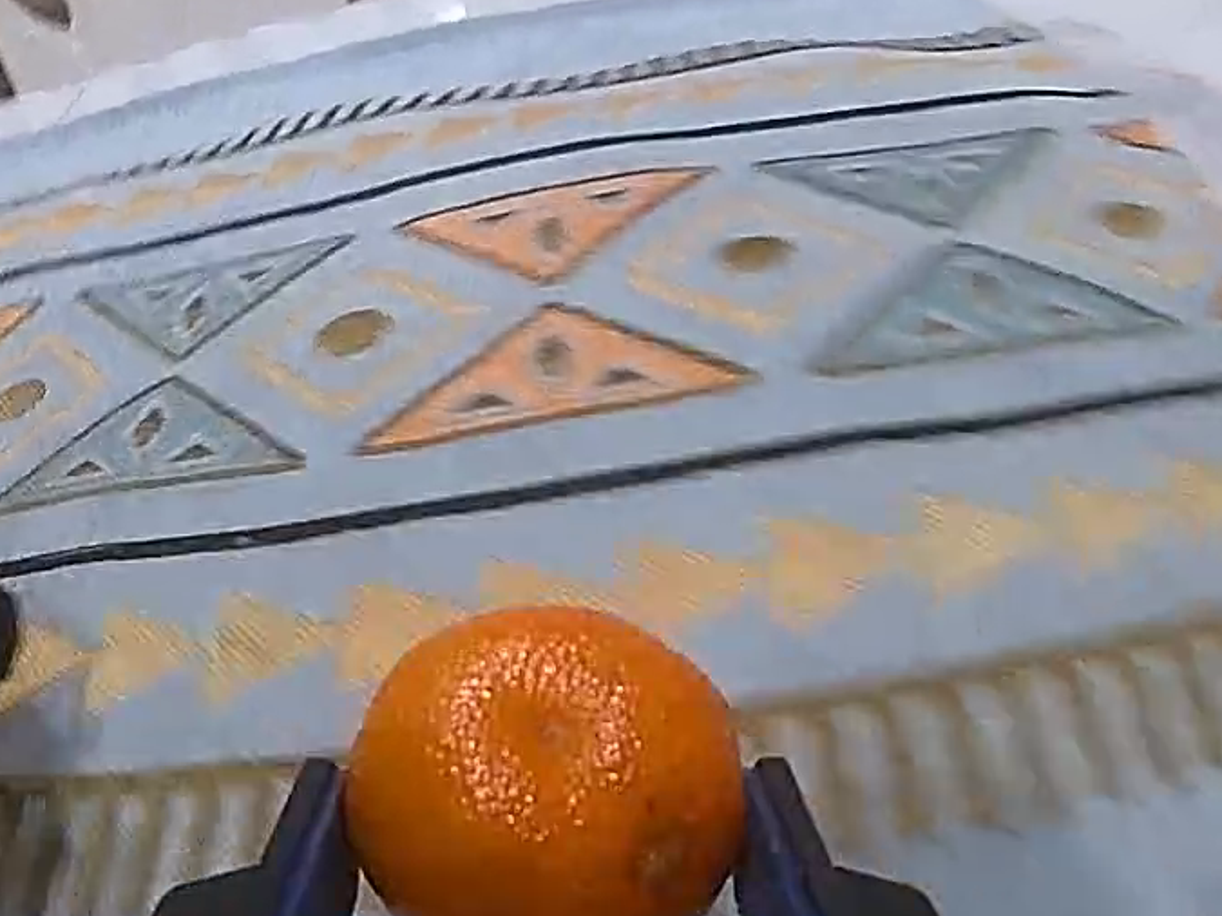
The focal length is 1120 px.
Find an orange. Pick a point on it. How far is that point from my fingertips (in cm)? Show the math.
Where the fingertips would meet: at (549, 821), depth ≈ 12.9 cm
Orange: at (542, 775), depth ≈ 10.5 cm
Ahead = object depth - fingertip depth = 10.5 - 12.9 = -2.4 cm
Right of the fingertips ≈ -0.1 cm
Down from the fingertips ≈ -1.2 cm
Distance = √(ahead² + right² + down²) = √((-2.4)² + (-0.1)² + (-1.2)²) = 2.7 cm
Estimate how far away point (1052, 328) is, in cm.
22.6
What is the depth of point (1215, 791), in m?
0.146
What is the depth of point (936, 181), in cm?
27.2
